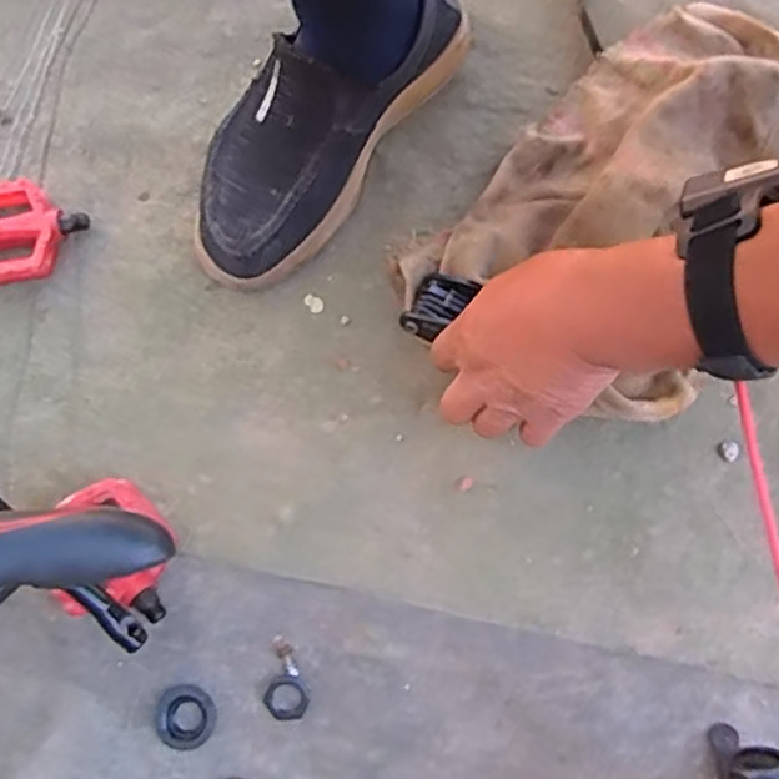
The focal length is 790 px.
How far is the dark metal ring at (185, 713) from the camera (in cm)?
48.1
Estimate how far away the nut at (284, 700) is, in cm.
48.4
